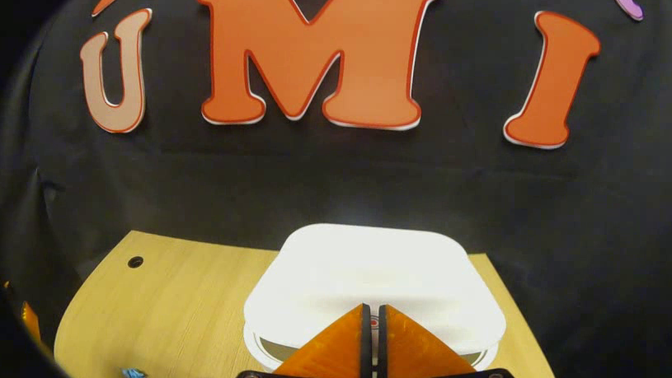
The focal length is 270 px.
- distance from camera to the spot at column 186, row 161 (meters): 0.43
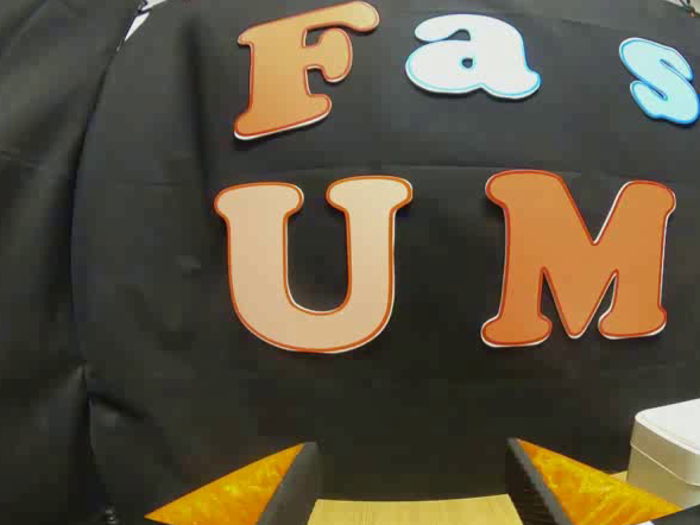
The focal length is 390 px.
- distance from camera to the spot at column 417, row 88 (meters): 0.58
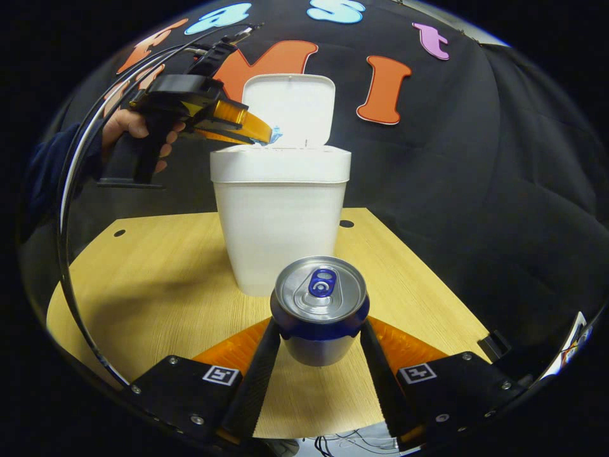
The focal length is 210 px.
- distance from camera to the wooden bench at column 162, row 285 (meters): 0.34
